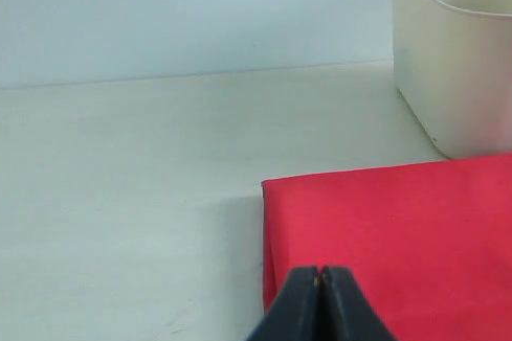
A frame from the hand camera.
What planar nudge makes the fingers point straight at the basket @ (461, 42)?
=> 11.1 cm right, 2.0 cm up
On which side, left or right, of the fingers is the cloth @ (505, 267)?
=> right
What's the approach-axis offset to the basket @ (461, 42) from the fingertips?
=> 31.5 cm
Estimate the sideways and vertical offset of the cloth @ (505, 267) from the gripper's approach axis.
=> 12.6 cm right, 11.7 cm down
